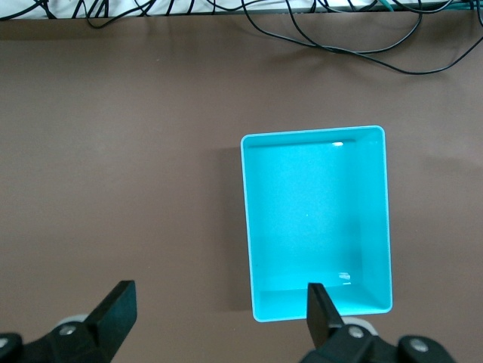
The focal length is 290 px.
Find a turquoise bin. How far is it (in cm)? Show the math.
Location: (315, 183)
Edge pixels: (246, 228), (388, 218)
Apparent size = √((388 - 246)² + (228 - 218)²) = 142 px
Real size ≈ 26.1 cm
Distance = focal length × real size / apparent size = 290 × 26.1 / 142 = 53.3 cm
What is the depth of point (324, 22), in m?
0.580
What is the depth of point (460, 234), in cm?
59.1
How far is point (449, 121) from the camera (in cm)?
58.5
